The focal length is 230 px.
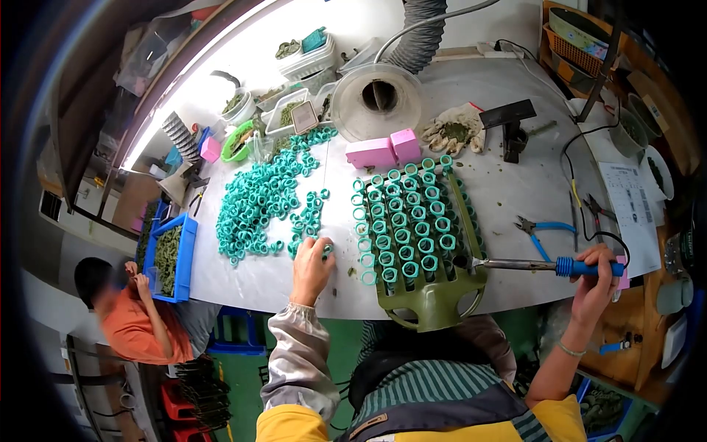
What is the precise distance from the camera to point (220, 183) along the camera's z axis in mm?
821

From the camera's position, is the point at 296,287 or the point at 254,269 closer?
the point at 296,287

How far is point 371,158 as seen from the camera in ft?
1.83

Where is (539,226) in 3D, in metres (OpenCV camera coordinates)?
(0.361, -0.012, 0.366)

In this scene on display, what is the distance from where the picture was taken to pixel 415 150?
490mm

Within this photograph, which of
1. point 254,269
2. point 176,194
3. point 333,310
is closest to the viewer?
point 333,310

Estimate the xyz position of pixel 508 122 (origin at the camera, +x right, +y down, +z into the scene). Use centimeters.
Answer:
(32.9, -25.0, 39.7)

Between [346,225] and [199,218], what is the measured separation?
735 mm

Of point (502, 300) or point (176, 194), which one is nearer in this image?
point (502, 300)

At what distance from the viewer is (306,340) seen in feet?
1.18

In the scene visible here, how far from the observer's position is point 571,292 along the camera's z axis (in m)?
0.30

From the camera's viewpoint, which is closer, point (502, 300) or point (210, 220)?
point (502, 300)

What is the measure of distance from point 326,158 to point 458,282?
48.5 centimetres

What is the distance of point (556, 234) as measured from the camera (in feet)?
1.14

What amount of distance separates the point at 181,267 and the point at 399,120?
0.92 m

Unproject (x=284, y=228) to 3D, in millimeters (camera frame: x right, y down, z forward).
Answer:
(-220, -10, 600)

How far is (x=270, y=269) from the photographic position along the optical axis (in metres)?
0.57

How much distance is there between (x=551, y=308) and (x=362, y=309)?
2.794 ft

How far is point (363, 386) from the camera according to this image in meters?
0.39

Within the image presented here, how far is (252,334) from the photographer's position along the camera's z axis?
3.811 ft

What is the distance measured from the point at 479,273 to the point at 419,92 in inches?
15.52

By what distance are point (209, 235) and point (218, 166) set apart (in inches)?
14.72

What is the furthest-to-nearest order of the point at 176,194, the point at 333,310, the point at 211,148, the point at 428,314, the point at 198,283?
the point at 211,148 → the point at 176,194 → the point at 198,283 → the point at 333,310 → the point at 428,314
